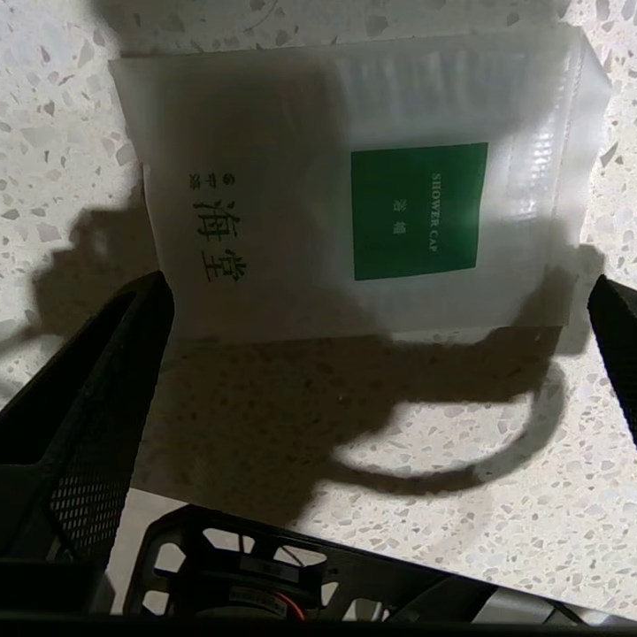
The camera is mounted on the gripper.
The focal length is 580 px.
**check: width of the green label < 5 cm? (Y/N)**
Y

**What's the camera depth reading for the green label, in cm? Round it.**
13

